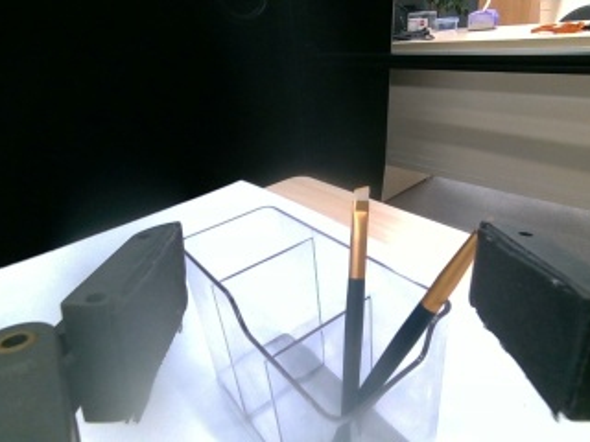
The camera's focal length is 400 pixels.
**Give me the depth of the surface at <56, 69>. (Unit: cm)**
I'd say 97.8 centimeters.

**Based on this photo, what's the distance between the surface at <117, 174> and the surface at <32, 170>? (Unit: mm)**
Straight line: 206 millimeters.

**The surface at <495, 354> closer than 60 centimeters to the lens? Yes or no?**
yes

